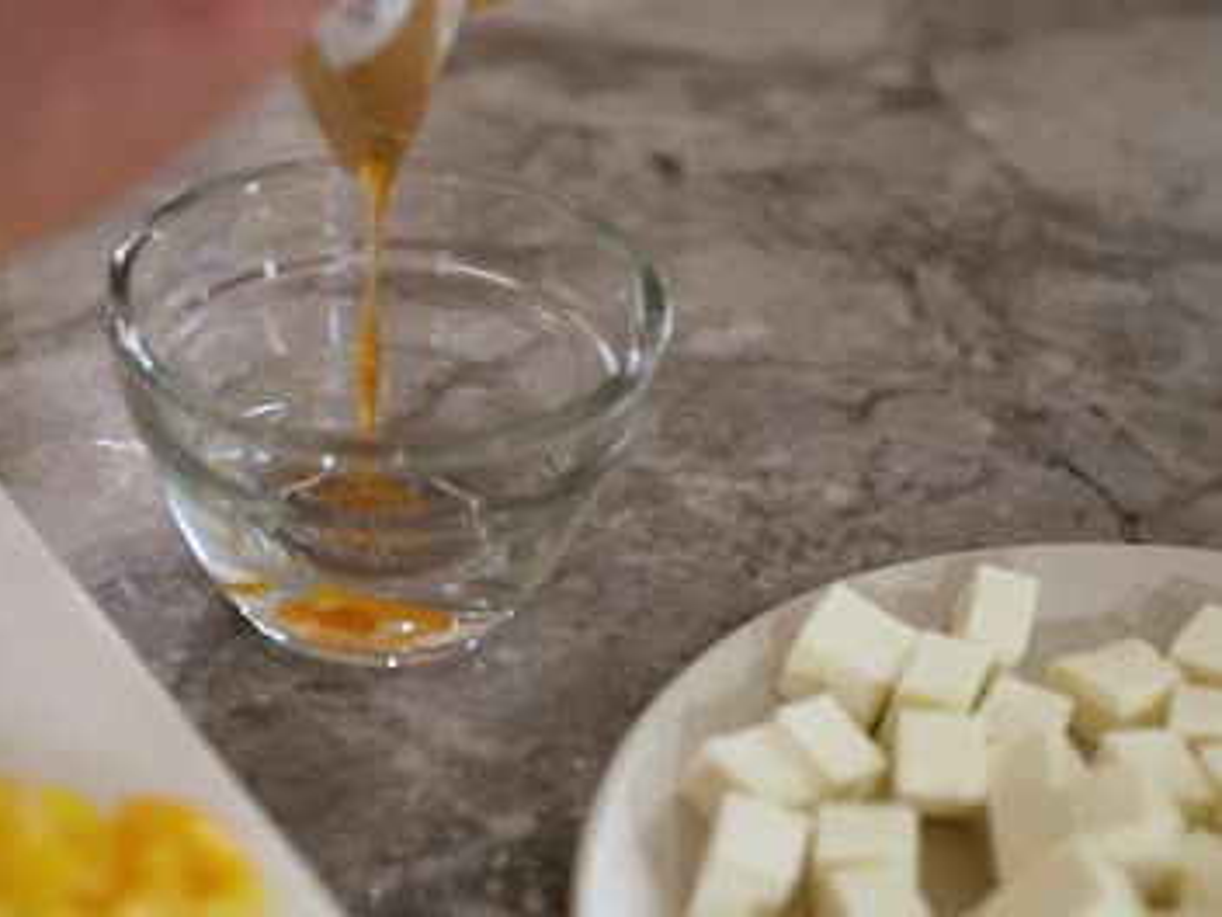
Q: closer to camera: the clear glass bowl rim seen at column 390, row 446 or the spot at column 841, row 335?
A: The clear glass bowl rim seen at column 390, row 446.
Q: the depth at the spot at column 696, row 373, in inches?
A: Approx. 26.9 inches.
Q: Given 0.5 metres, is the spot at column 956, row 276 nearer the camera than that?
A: No.
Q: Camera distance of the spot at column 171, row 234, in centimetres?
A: Approx. 60.7 centimetres.
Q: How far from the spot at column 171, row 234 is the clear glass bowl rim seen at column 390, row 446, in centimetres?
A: Approx. 9.2 centimetres.
